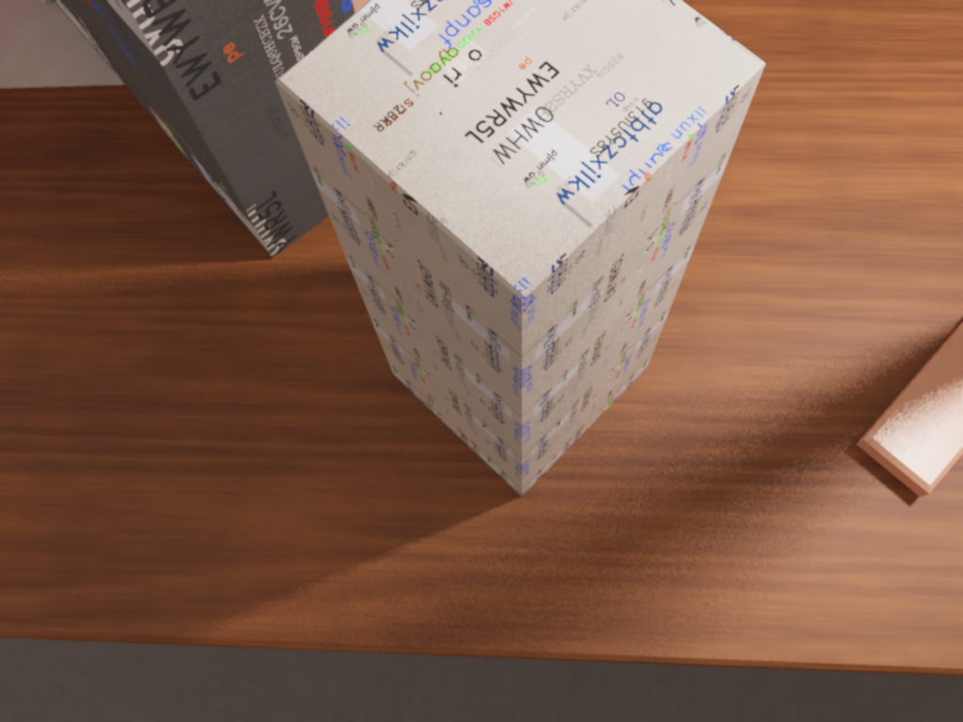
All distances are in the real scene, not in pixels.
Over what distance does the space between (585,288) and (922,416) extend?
0.695 feet

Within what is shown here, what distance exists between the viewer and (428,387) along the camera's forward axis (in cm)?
35.9

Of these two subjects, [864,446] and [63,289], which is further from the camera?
[63,289]

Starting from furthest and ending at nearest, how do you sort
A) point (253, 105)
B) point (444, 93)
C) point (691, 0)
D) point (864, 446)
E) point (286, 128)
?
point (691, 0)
point (864, 446)
point (286, 128)
point (253, 105)
point (444, 93)

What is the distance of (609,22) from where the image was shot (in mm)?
209

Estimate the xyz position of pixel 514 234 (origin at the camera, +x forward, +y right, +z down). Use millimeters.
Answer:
(195, 7, -25)

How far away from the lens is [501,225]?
0.20 meters

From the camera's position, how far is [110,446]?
0.40 meters

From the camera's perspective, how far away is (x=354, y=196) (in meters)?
0.23

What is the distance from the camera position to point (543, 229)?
195mm

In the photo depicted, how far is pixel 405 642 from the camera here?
37.0 cm

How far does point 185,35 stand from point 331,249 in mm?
144

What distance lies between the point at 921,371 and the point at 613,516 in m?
0.13

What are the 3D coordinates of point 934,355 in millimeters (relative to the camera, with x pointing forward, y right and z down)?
(389, 176, -2)

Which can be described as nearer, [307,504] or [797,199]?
[307,504]

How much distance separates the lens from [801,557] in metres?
0.37

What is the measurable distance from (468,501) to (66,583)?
15.7cm

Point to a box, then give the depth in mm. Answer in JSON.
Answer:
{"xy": [519, 196], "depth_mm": 198}
